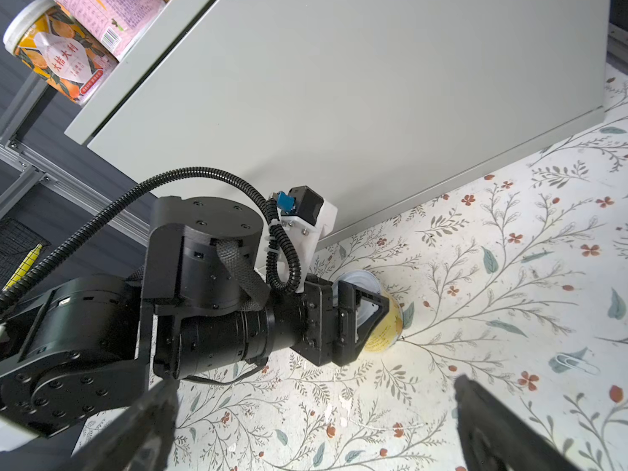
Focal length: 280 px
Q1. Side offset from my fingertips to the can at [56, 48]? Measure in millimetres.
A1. left 257 mm

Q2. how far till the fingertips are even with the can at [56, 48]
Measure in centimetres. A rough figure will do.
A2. 27 cm

